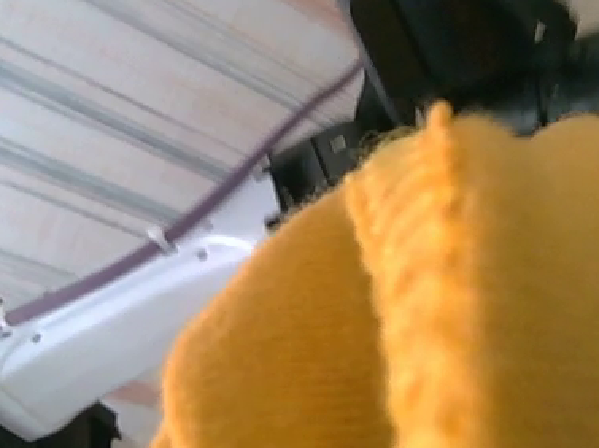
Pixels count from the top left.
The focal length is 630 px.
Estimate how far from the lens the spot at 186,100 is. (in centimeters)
71.2
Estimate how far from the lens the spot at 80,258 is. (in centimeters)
71.8
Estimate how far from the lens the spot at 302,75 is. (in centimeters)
74.8
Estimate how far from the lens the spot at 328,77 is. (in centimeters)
75.9
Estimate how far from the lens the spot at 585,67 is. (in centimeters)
25.1
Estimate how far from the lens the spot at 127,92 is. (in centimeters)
69.0
